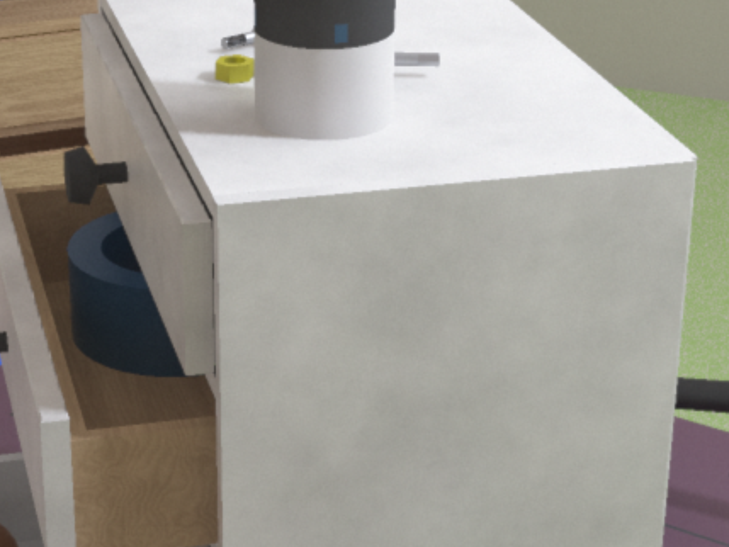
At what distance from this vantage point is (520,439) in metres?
0.840

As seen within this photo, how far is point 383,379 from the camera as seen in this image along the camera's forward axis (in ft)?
2.656

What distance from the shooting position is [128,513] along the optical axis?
2.697 feet

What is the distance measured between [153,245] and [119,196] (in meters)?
0.098

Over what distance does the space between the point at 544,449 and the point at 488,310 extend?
7.5 cm

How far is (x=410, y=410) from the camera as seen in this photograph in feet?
2.687

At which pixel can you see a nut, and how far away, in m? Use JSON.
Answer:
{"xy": [233, 68], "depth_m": 0.885}

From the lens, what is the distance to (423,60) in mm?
894

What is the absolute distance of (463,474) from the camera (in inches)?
33.05

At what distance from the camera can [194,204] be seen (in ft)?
2.587

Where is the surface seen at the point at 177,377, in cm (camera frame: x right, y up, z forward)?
(-9.3, -5.2, 97.1)

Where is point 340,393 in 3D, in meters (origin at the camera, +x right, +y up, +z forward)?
(-0.010, -0.049, 0.807)

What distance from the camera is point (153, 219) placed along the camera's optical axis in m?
0.843
